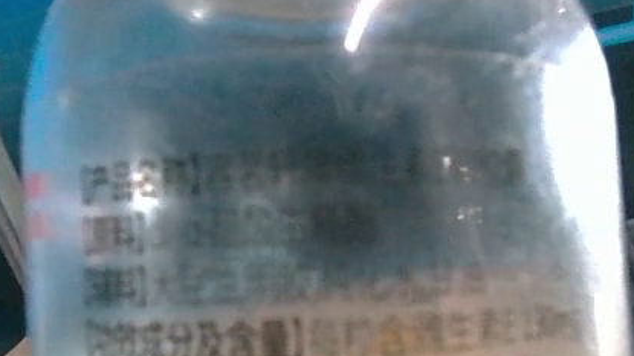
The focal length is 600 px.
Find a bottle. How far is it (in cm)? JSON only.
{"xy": [327, 303], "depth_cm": 4.6}
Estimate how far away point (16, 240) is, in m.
0.768
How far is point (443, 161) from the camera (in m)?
0.049
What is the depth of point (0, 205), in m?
0.752
